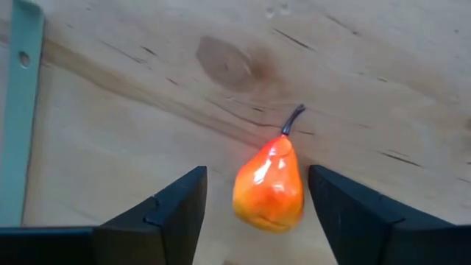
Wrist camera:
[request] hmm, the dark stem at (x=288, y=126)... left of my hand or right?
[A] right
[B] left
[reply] A
